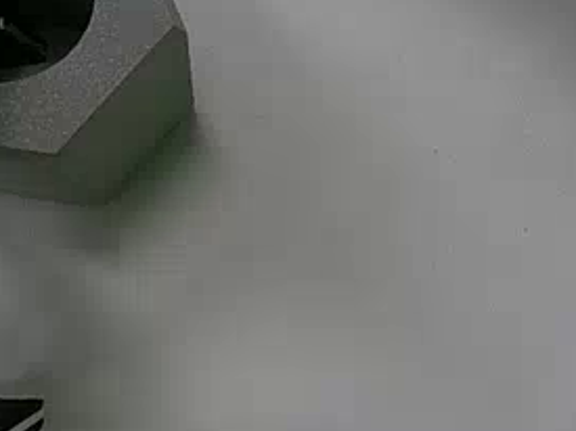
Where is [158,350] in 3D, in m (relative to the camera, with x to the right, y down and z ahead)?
(-0.048, 0.049, 0.161)

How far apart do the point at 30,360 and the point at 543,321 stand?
193 millimetres

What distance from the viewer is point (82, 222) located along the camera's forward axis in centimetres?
16.9

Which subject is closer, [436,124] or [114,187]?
[114,187]

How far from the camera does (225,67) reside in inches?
7.40

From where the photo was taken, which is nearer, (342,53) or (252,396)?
(252,396)

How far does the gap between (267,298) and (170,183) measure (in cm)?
5.8

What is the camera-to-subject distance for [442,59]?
19.9 centimetres

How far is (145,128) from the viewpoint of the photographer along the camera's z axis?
155 mm

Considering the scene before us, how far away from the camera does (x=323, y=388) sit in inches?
6.44

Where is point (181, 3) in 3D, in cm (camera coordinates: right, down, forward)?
(-4.5, -9.0, 19.2)

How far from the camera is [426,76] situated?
0.646ft

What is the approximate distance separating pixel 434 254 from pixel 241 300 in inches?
3.04

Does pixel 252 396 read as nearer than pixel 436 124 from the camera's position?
Yes

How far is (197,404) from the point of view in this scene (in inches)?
6.24

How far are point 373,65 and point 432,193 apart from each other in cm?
6.0

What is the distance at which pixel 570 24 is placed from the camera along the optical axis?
0.21 m

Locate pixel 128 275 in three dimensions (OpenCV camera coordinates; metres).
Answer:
(-0.060, 0.022, 0.167)

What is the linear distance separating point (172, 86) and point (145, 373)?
0.10 meters

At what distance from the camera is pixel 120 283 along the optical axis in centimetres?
16.6

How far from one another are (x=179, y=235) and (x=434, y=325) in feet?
0.34
